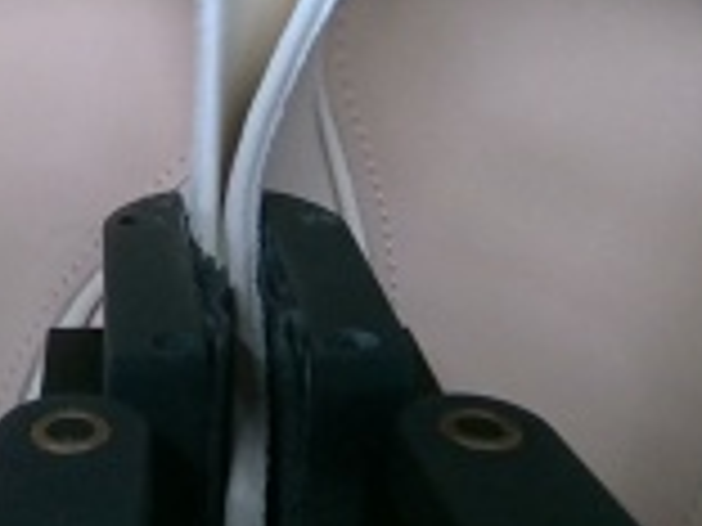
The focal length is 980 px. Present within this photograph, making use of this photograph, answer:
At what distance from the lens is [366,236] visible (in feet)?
0.48

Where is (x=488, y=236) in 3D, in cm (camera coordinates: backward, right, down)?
(-15.2, 1.9, -0.4)

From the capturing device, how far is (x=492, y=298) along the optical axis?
0.496 ft

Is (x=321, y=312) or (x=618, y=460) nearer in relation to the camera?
(x=321, y=312)

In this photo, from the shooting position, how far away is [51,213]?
0.518ft

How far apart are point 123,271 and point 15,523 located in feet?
0.11

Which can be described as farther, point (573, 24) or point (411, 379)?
point (573, 24)

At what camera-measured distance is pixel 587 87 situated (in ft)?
0.50

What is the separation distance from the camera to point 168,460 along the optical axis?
0.08 metres

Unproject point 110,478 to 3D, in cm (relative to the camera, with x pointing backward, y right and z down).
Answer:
(-6.7, -1.7, 1.5)

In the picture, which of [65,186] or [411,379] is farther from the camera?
[65,186]

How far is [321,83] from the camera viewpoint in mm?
147

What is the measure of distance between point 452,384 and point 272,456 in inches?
2.67

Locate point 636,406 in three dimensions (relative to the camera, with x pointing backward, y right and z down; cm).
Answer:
(-14.9, 3.8, 2.0)

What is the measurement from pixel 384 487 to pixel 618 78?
94 millimetres

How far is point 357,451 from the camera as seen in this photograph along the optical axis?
81mm

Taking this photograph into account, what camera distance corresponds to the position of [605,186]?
150 mm

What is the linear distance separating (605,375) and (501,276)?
1.9cm

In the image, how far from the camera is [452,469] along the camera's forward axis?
0.235 feet

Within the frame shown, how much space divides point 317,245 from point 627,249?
6.8 cm

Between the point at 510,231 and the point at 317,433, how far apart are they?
78 millimetres
